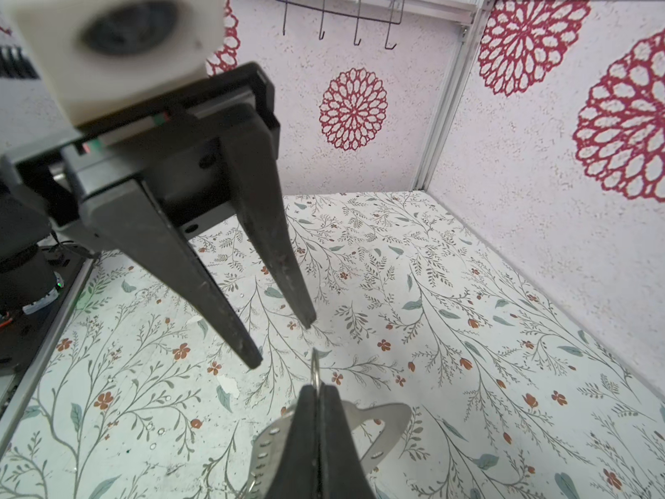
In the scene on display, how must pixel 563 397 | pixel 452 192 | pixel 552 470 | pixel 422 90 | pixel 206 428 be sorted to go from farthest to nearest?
1. pixel 452 192
2. pixel 422 90
3. pixel 563 397
4. pixel 552 470
5. pixel 206 428

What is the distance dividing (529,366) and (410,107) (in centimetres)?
56.7

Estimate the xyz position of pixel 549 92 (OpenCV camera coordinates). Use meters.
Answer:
(0.383, -0.260, 0.505)

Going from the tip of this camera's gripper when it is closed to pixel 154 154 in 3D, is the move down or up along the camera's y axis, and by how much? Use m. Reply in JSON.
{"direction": "up", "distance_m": 0.080}

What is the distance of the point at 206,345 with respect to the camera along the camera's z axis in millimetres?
333

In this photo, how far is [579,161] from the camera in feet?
1.557

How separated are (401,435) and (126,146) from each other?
0.317 meters

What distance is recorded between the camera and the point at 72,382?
10.95 inches

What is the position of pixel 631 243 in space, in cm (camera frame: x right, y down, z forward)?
(43.3, -0.9, 42.5)

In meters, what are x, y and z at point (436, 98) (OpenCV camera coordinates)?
(0.256, -0.353, 0.697)

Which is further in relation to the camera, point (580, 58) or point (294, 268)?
point (580, 58)

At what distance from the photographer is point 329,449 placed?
0.068m

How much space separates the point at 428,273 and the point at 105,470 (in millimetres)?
470

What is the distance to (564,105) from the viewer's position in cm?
48.5

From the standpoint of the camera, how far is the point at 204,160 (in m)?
0.112

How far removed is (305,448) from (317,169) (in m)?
0.683

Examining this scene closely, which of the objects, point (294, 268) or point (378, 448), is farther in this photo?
point (378, 448)

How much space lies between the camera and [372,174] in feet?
2.516

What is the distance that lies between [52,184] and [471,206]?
0.724 meters

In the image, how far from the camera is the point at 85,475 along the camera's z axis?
0.750 ft

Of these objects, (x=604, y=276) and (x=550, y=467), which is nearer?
(x=550, y=467)

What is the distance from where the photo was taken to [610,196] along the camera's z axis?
17.40 inches

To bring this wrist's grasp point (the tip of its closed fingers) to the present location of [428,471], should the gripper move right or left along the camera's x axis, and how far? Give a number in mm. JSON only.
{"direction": "right", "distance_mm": 95}

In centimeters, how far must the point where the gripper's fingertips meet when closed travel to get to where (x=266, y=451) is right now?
22.2

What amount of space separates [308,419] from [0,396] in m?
0.378

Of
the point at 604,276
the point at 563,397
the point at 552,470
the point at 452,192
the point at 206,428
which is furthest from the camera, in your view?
the point at 452,192

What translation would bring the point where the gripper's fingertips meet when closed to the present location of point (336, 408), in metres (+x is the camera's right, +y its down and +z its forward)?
(0.006, -0.005, -0.014)
